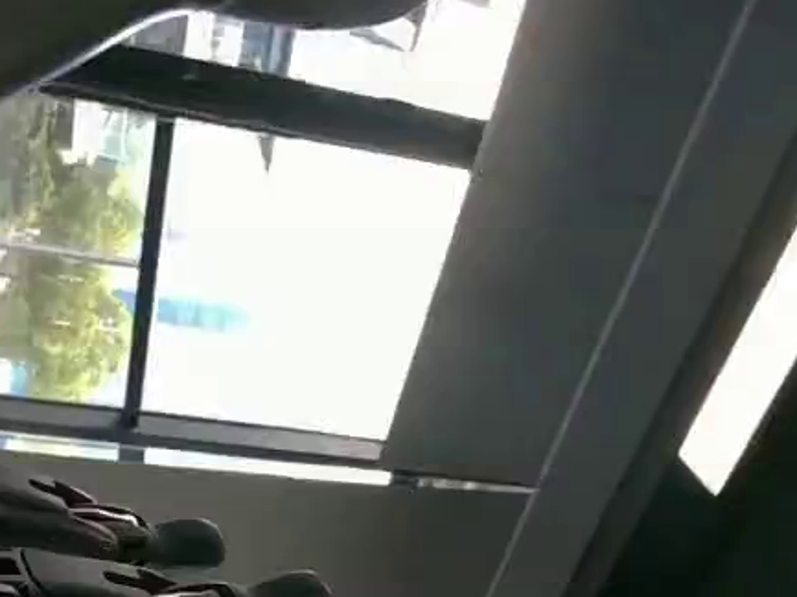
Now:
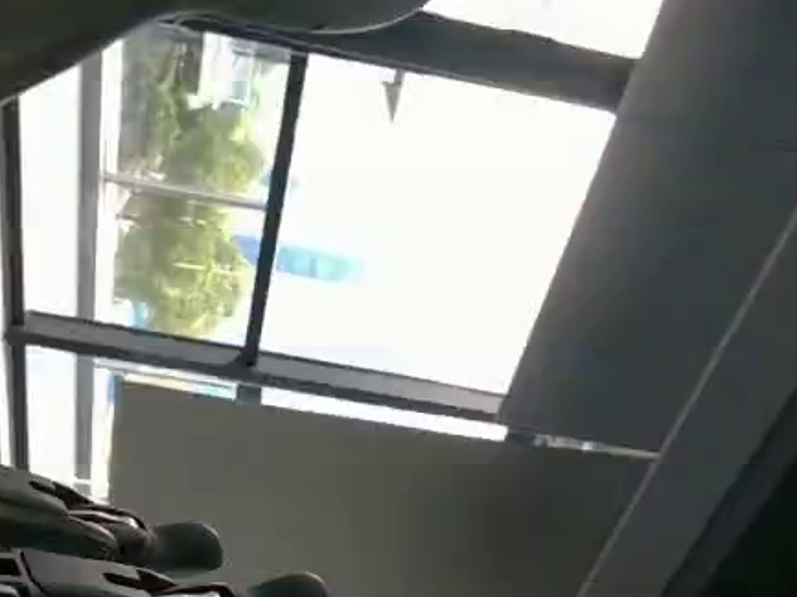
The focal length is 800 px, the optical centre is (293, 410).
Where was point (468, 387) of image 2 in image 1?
[350, 436]
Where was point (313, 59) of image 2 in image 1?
[180, 123]
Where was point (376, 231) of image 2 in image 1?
[252, 286]
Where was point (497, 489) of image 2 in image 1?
[390, 527]
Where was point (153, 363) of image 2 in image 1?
[28, 430]
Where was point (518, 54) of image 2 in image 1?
[376, 116]
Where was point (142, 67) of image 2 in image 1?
[12, 124]
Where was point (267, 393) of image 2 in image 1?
[150, 453]
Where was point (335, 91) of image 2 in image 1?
[210, 146]
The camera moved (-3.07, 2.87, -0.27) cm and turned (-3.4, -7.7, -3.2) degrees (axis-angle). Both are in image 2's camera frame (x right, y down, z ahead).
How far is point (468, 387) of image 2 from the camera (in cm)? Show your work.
Same point in image 1: (350, 436)
Lens distortion: small
With the camera's turn undone = (350, 436) rotated by (3.4, 7.7, 3.2) degrees = (459, 395)
Parallax in x = 459 - 468 = -9 px, too small to triangulate
Depth ≈ 355.1 cm
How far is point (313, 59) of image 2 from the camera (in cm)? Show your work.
Same point in image 1: (180, 123)
Lens distortion: small
With the camera's turn undone = (180, 123) rotated by (3.4, 7.7, 3.2) degrees = (305, 68)
Parallax in y = 68 - 59 = 9 px, too small to triangulate
Depth ≈ 283.3 cm
